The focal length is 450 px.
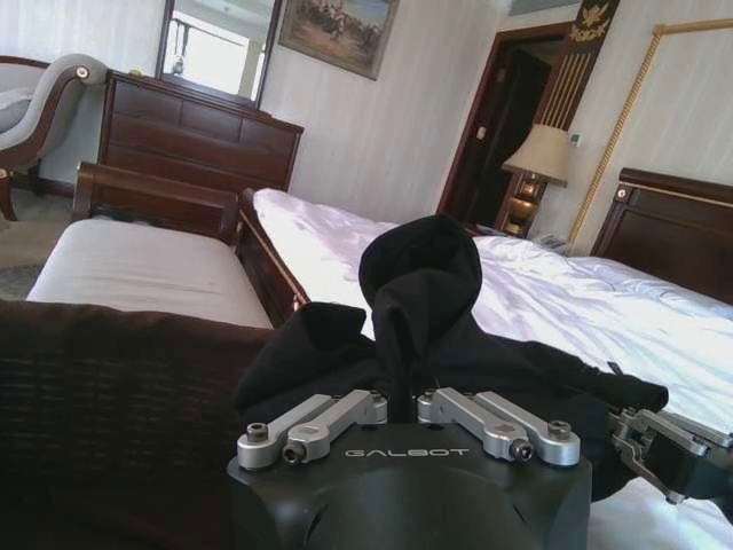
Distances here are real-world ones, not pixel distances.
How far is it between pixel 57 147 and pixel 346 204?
2.078 metres

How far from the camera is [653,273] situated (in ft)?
7.934

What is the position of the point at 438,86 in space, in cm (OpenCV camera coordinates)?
(58.9, -166.0, 384.6)

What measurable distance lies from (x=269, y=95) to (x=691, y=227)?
2821mm

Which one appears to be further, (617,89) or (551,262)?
(617,89)

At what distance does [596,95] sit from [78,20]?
3.270 metres

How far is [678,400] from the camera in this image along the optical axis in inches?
32.08

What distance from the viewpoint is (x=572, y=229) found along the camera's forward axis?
9.597 feet

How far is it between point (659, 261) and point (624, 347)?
1696mm

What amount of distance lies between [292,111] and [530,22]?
6.518 feet

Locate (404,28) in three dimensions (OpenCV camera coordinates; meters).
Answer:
(0.283, -1.998, 3.551)

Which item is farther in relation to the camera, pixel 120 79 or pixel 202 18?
pixel 202 18

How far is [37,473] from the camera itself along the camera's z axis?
427mm

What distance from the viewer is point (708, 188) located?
2.224m

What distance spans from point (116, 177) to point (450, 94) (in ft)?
10.463

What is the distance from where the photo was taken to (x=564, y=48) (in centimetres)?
315.1

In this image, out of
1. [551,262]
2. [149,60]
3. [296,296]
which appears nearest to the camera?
[296,296]

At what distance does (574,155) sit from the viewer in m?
2.993

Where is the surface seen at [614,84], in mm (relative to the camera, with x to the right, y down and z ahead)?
(1533, -1231, 2807)

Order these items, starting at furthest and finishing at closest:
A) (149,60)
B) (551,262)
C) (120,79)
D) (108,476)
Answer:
1. (149,60)
2. (120,79)
3. (551,262)
4. (108,476)

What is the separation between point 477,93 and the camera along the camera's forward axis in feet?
12.951

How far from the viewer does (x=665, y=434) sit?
280mm

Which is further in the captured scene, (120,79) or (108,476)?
(120,79)
